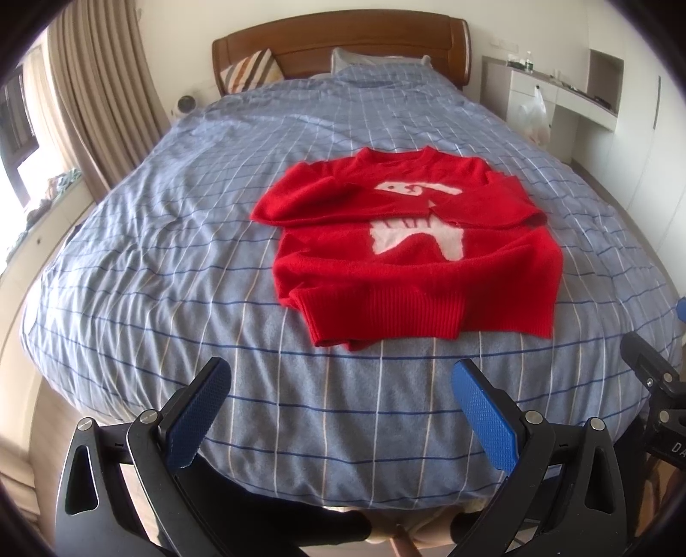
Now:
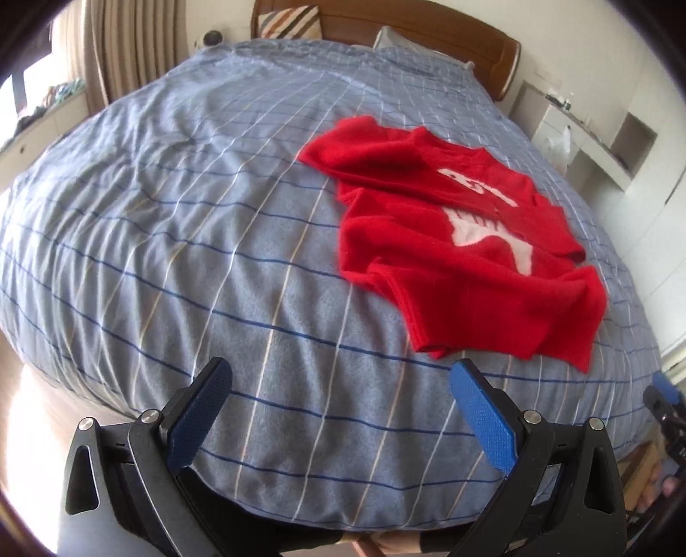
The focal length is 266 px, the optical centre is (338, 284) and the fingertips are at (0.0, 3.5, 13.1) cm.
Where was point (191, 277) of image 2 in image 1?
[187, 324]
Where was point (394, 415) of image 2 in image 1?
[328, 399]
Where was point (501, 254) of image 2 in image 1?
[425, 248]
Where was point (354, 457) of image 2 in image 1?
[309, 437]
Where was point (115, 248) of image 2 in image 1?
[136, 314]
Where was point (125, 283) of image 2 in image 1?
[146, 336]
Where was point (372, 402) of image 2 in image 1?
[309, 391]
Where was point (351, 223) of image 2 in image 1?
[278, 264]
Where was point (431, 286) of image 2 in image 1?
[334, 297]
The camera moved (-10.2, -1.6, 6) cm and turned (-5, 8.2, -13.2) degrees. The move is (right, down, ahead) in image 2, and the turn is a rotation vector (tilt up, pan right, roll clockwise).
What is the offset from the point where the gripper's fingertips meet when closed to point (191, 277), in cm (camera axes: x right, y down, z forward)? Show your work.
Match in image 1: (187, 324)
Lens distortion: too large to triangulate
Depth by eye ≈ 18.2 cm
Right of the camera ≈ -11.3 cm
Down from the camera ≈ -0.5 cm
Offset = (right, down, depth) − fingertips = (-11.3, -0.5, 18.2) − (0.0, 3.5, 13.1) = (-11.3, -4.0, 5.1) cm
Would the fingertips close on that exact spot? no
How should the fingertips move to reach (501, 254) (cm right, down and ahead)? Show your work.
Match in image 1: (425, 248)
Lens distortion: too large to triangulate
Depth by eye ≈ 23.2 cm
Right of the camera ≈ 16.5 cm
Down from the camera ≈ -3.0 cm
Offset = (right, down, depth) − fingertips = (16.5, -3.0, 23.2) − (0.0, 3.5, 13.1) = (16.5, -6.5, 10.1) cm
Would the fingertips close on that exact spot? no
